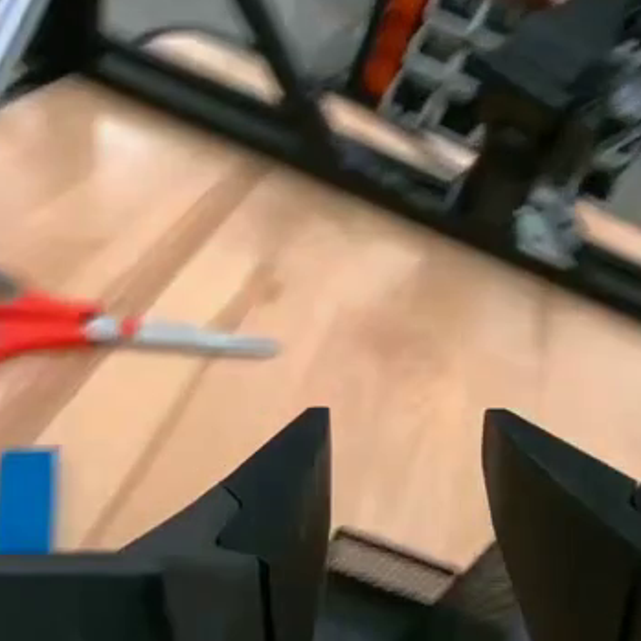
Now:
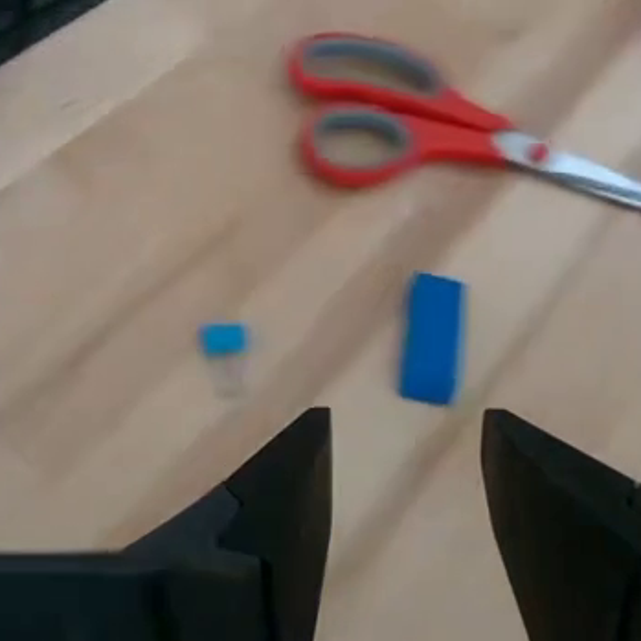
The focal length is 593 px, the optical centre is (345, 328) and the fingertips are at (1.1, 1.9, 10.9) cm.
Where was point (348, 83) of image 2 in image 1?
out of view
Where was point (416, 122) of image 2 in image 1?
out of view
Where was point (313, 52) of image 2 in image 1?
out of view
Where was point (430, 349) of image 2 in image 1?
[21, 517]
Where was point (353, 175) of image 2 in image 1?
out of view
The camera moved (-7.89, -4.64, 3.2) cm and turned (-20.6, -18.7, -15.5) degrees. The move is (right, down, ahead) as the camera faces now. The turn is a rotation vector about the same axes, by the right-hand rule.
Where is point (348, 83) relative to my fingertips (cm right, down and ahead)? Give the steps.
Same point in image 1: out of view, so can't triangulate
Depth by eye ≈ 24.4 cm
Right of the camera = (x - centre x) * depth / focal length = (348 - 345) * 24.4 / 593 = 0.1 cm
Down from the camera = (y - centre y) * depth / focal length = (83 - 328) * 24.4 / 593 = -10.1 cm
From the fingertips = (right, down, depth) - fingertips = (0.1, -10.1, 24.4) - (1.1, 1.9, 10.9) = (-1.0, -12.0, 13.5) cm
Between the fingers? no
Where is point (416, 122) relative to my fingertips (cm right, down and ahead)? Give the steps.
Same point in image 1: out of view, so can't triangulate
Depth by eye ≈ 24.8 cm
Right of the camera = (x - centre x) * depth / focal length = (416 - 345) * 24.8 / 593 = 3.0 cm
Down from the camera = (y - centre y) * depth / focal length = (122 - 328) * 24.8 / 593 = -8.6 cm
From the fingertips = (right, down, depth) - fingertips = (3.0, -8.6, 24.8) - (1.1, 1.9, 10.9) = (1.9, -10.5, 13.9) cm
Between the fingers? no
